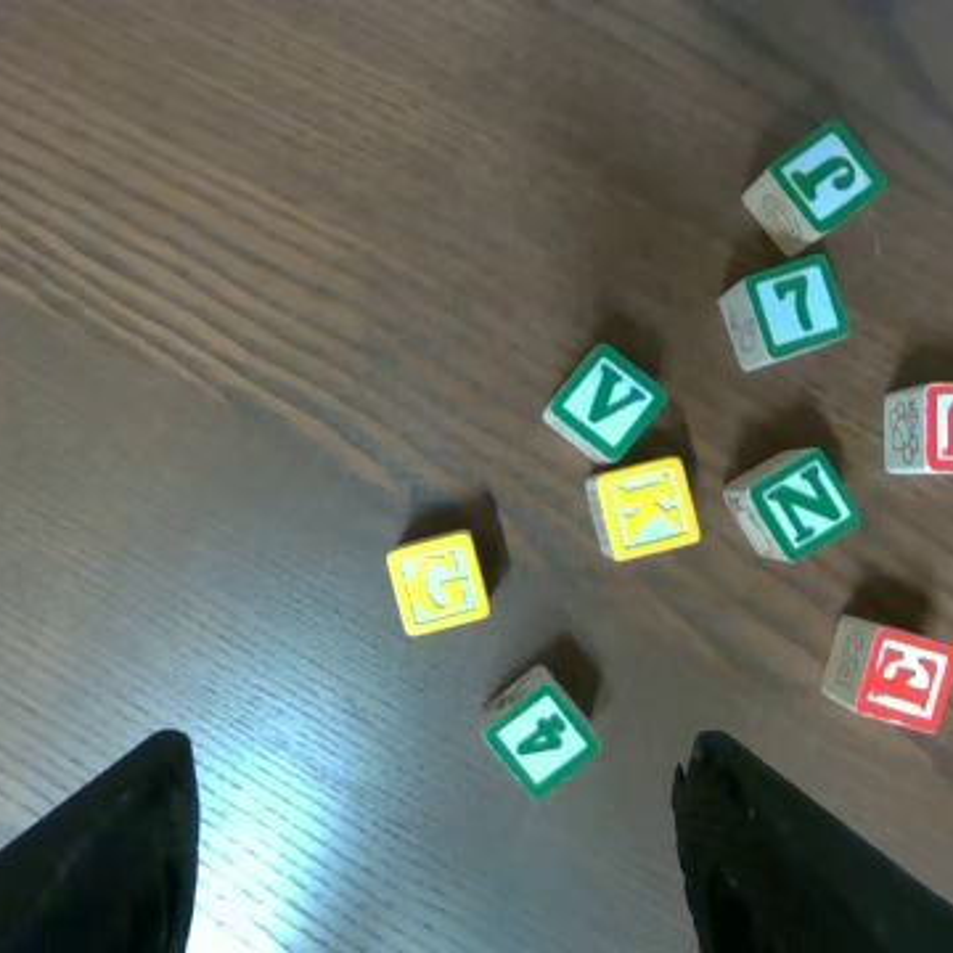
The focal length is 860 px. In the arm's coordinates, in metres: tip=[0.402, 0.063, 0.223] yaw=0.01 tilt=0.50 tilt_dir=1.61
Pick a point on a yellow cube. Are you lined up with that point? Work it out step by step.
Yellow cube: pixel (432, 567)
Where the gripper would land: (435, 600)
Offset right in the image ~ -0.001 m
Offset up in the image ~ 0.012 m
Image right, in the arm's axes = (cos(yaw), sin(yaw)) = (cos(0.01), sin(0.01)) = (1.000, 0.010)
Image up, in the arm's axes = (-sin(yaw), cos(yaw)) = (-0.010, 1.000)
Move = offset right * image right + offset up * image up = -0.001 * (1.000, 0.010) + 0.012 * (-0.010, 1.000) = (-0.001, 0.012) m
Goal = tip + move = (0.402, 0.063) + (-0.001, 0.012) = (0.401, 0.075) m
Length of the move = sqrt((-0.001)**2 + 0.012**2) = 0.012 m
Lined up (within 0.02 m)? 0.012 < 0.02, so yes
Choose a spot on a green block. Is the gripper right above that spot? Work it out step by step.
Green block: pixel (610, 401)
Where the gripper would land: (435, 600)
Offset right in the image ~ 0.060 m
Offset up in the image ~ 0.068 m
Image right, in the arm's axes = (cos(yaw), sin(yaw)) = (cos(0.01), sin(0.01)) = (1.000, 0.010)
Image up, in the arm's axes = (-sin(yaw), cos(yaw)) = (-0.010, 1.000)
Move = offset right * image right + offset up * image up = 0.060 * (1.000, 0.010) + 0.068 * (-0.010, 1.000) = (0.059, 0.069) m
Goal = tip + move = (0.402, 0.063) + (0.059, 0.069) = (0.461, 0.132) m
Length of the move = sqrt(0.059**2 + 0.069**2) = 0.091 m
Lined up (within 0.02 m)? 0.091 >= 0.02, so no
